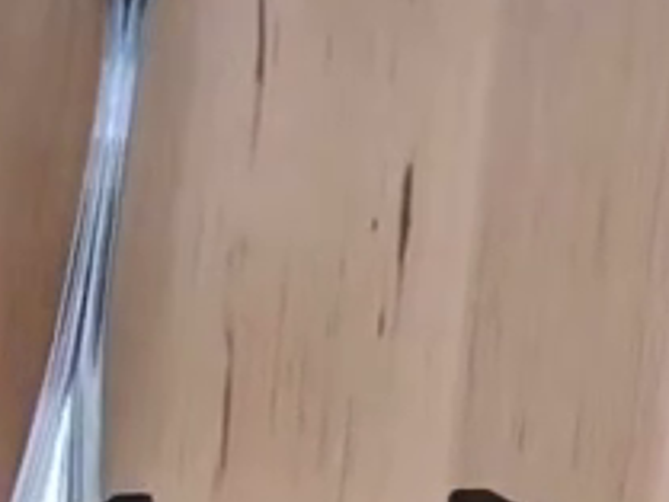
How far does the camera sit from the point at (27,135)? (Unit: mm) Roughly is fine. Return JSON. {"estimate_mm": 165}
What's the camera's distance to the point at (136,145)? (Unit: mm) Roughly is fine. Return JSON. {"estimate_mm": 170}
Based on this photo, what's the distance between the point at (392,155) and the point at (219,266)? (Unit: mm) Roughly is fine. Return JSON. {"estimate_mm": 36}
